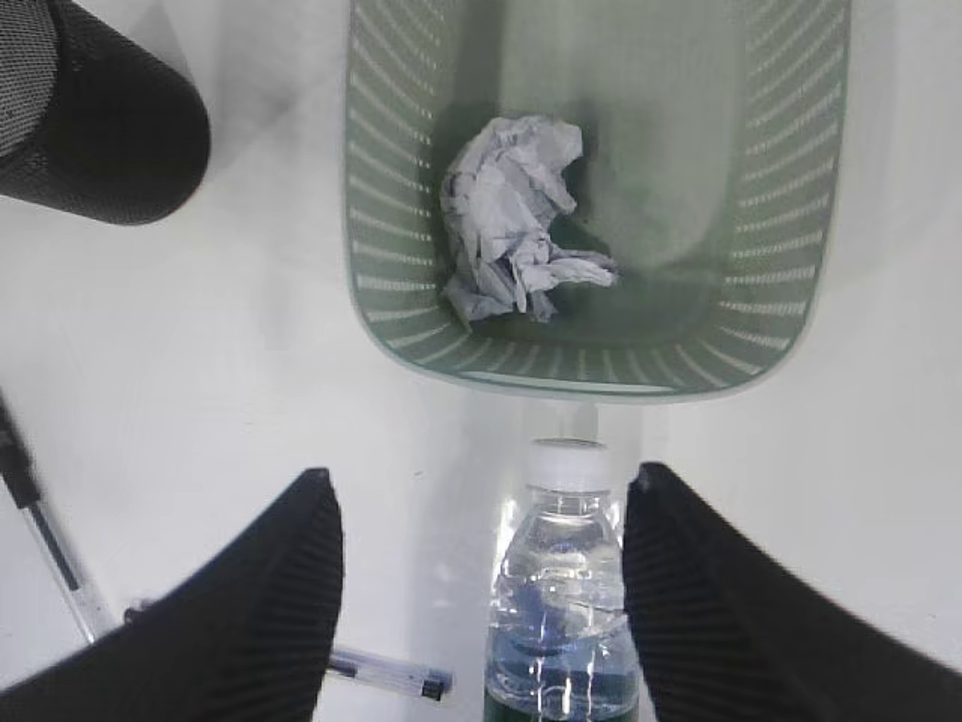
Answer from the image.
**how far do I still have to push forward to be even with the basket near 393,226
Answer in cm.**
That'd be 17.2 centimeters.

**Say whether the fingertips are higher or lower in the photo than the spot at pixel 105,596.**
In the photo, the fingertips appear higher than the spot at pixel 105,596.

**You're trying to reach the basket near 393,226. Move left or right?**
For the basket near 393,226, it's left.

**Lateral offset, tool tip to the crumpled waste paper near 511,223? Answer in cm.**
Something like 1.6 centimeters to the right.

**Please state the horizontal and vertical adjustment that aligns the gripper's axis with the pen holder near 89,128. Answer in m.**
Shift 0.136 meters to the left and 0.029 meters up.

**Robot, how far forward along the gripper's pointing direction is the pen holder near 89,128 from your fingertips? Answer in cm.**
Roughly 17.9 centimeters ahead of the tips.

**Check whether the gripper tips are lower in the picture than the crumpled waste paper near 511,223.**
Yes.

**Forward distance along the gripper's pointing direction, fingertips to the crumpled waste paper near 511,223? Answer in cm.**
16.7 centimeters more.

